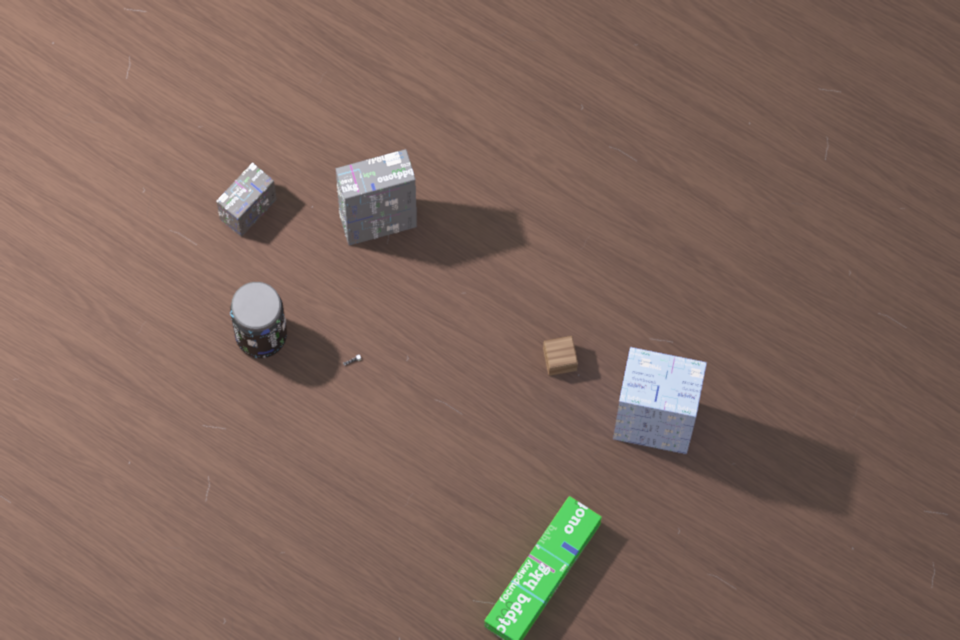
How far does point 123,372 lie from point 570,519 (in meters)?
0.570

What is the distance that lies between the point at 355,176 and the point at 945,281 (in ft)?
2.424

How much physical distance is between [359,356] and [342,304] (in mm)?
71

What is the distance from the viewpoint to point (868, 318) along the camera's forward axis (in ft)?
13.933

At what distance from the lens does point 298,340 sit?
13.883 feet

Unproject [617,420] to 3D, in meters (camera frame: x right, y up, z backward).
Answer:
(0.162, -0.118, -4.118)

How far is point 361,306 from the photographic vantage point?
424.5 cm

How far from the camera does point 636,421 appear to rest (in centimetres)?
410.5

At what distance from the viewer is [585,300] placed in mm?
4250

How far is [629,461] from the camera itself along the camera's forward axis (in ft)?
13.749

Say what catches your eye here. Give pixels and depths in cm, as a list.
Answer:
- box (659, 400): 404.0 cm

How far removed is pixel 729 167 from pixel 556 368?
0.343 metres

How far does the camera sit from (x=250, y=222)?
13.970ft

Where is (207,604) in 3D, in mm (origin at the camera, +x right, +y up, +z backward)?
(-322, -336, -4134)

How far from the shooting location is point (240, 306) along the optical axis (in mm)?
4117
